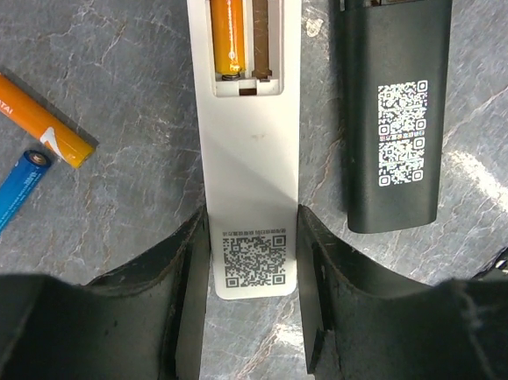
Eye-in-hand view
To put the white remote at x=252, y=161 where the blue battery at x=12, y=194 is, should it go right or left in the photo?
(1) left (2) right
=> 1
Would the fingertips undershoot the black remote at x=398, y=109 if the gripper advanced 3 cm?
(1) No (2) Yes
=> 1
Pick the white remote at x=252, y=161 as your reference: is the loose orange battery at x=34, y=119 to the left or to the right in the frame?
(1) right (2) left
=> 2
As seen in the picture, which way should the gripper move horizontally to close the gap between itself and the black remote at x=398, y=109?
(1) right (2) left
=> 1
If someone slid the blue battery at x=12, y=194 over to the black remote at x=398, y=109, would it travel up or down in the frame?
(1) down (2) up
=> 2
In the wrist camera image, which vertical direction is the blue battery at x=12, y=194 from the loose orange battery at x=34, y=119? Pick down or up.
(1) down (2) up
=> 1
